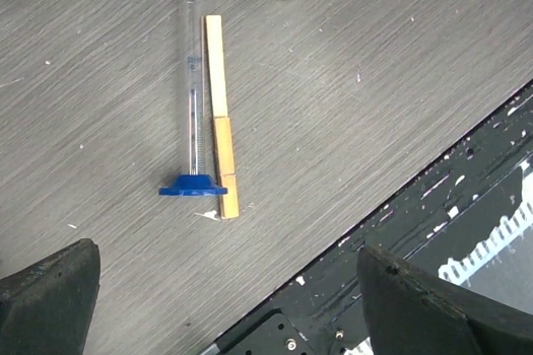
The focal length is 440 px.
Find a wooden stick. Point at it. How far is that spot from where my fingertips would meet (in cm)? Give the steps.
Where the fingertips would meet: at (226, 248), depth: about 14.9 cm
Wooden stick: at (229, 212), depth: about 39.0 cm
Forward = object depth - fingertip depth = 39.0 - 14.9 = 24.1 cm
Right of the fingertips: about -0.1 cm
Down from the fingertips: about -0.3 cm
Distance = sqrt(forward^2 + right^2 + down^2) = sqrt(24.1^2 + (-0.1)^2 + (-0.3)^2) = 24.1 cm
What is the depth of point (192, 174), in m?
0.384
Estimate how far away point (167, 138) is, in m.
0.387
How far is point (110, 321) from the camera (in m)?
0.399
